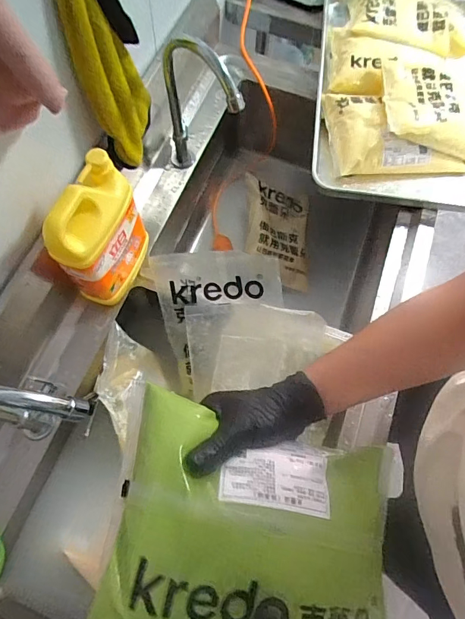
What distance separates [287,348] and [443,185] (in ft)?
1.692

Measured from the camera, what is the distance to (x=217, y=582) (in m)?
0.300

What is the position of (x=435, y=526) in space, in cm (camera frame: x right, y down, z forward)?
(24.0, 25.7, 47.6)

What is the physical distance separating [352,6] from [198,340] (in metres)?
0.850

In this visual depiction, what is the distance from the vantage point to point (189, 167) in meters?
0.787

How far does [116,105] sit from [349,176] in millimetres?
432

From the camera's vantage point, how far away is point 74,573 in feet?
1.972

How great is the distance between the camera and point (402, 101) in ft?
2.435

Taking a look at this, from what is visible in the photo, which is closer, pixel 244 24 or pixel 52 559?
pixel 52 559

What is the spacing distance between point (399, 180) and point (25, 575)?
0.917m

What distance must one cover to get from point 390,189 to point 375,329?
1.670ft

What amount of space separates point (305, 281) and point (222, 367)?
1.285ft

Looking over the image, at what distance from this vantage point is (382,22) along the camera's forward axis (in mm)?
847

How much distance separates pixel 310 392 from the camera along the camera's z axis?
15.64 inches

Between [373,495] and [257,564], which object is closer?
[257,564]

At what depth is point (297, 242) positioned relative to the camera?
3.007 ft

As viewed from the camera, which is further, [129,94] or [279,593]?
[129,94]

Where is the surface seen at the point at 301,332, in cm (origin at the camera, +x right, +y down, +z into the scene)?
(10.2, 3.4, 59.3)

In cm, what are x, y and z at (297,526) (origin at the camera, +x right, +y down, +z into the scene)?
(5.3, 17.8, 32.9)

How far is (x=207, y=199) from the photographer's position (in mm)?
926

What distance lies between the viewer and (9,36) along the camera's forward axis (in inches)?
13.67

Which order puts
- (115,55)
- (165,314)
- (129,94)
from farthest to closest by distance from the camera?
(165,314)
(129,94)
(115,55)

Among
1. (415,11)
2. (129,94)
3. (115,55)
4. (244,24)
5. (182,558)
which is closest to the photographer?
(182,558)
